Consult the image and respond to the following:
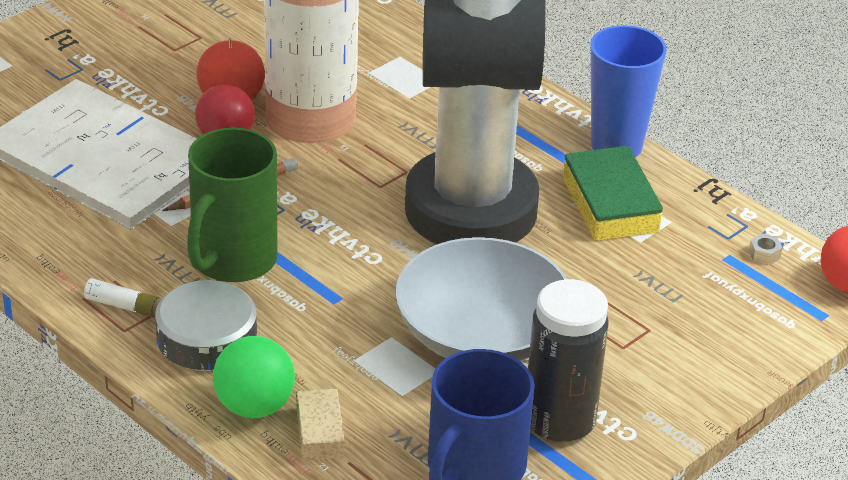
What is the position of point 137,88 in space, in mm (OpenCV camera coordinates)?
(-283, -150, 2082)

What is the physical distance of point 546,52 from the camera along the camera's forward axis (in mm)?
3327

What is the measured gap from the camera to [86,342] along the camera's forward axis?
5.876 ft

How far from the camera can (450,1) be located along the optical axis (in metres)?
1.78

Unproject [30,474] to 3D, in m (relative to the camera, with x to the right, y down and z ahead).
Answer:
(-0.480, 0.286, 2.572)

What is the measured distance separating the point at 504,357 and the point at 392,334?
6.63 inches

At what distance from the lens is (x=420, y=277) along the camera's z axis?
6.006 feet

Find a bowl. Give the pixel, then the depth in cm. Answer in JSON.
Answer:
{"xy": [474, 295], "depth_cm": 184.8}

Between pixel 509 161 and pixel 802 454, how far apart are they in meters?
0.92

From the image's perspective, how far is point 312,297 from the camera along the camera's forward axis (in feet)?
6.06

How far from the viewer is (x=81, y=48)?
213.2 centimetres

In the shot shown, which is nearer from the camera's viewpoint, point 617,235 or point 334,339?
point 334,339

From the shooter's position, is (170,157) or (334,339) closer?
(334,339)

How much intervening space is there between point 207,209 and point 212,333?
121mm

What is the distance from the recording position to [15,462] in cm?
258.7

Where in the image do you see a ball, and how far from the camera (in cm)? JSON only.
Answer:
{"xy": [253, 377], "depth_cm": 168.4}

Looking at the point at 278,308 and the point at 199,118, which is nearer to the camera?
the point at 278,308

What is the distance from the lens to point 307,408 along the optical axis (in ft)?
5.61

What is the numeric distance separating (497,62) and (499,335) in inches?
9.21
